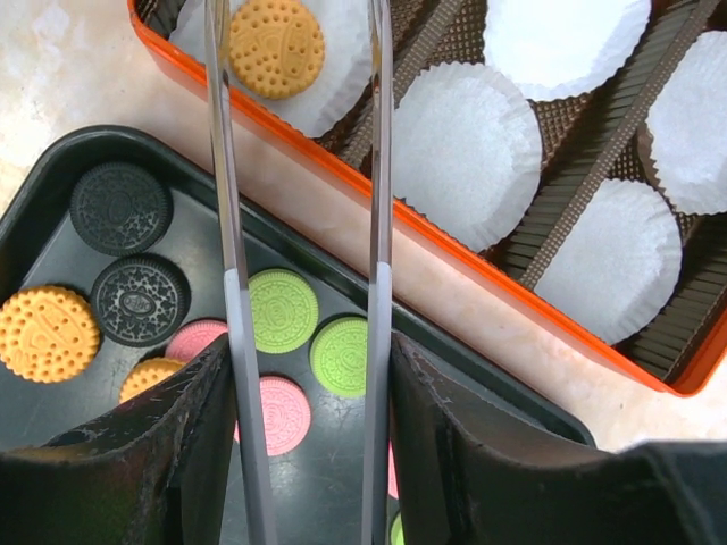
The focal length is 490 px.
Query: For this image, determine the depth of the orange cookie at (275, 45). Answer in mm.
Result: roughly 231 millimetres
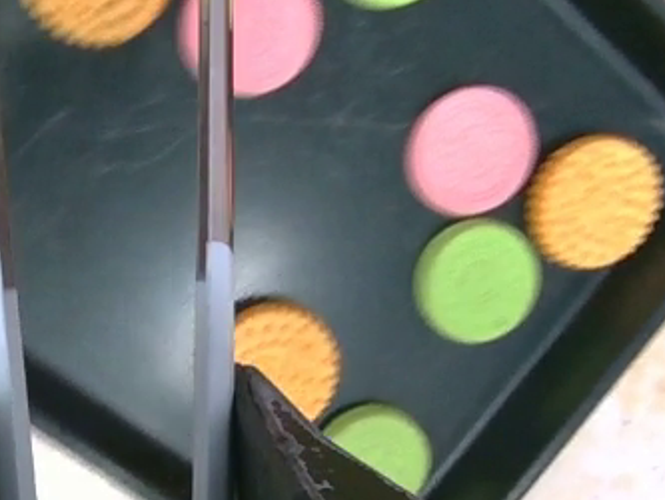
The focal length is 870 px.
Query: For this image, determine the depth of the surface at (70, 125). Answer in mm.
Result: roughly 275 millimetres
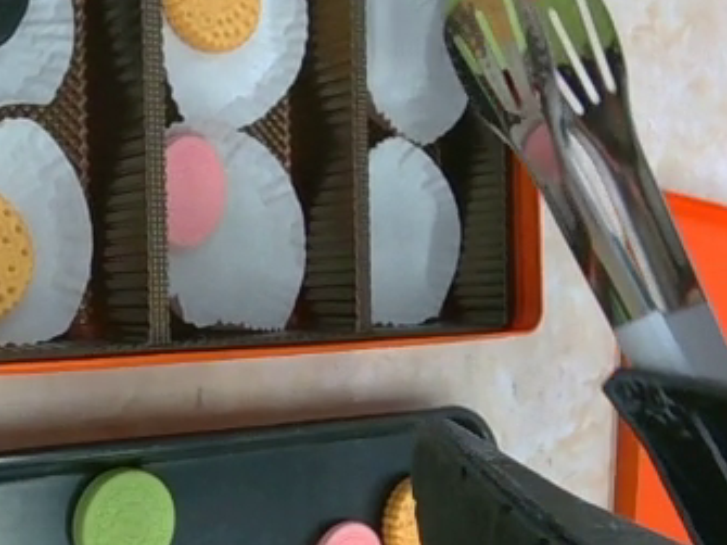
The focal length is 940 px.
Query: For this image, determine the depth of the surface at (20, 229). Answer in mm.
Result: roughly 322 millimetres
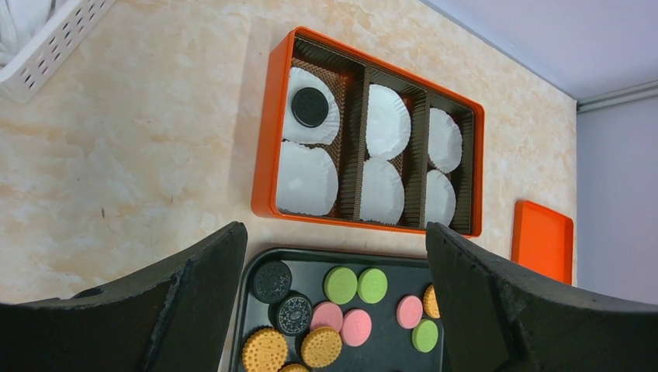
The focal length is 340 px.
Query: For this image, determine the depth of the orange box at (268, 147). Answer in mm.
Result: roughly 344 millimetres
